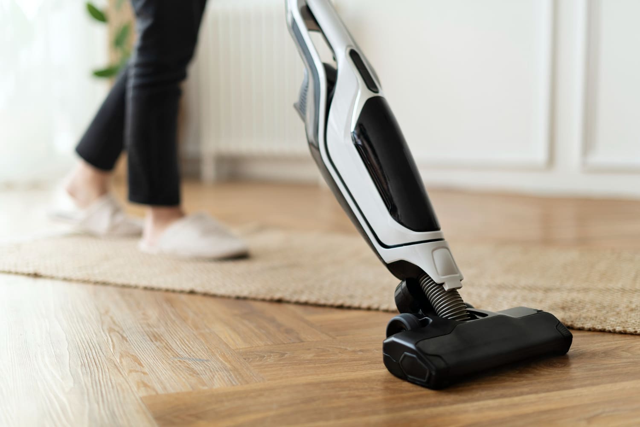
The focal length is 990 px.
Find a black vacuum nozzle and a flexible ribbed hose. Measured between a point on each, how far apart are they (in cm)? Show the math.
Black vacuum nozzle: pixel (469, 343), depth ≈ 124.3 cm
Flexible ribbed hose: pixel (443, 299), depth ≈ 128.8 cm
Difference across the image ≈ 5.8 cm
Depth difference = 128.8 - 124.3 = 4.5 cm
Total distance = √(difference across the image² + depth difference²) = √(5.8² + 4.5²) = 7.3 cm
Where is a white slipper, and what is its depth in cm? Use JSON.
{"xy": [197, 240], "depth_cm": 201.2}
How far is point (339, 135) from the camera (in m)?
1.351
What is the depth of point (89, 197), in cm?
232.2
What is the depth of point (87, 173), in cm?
231.2
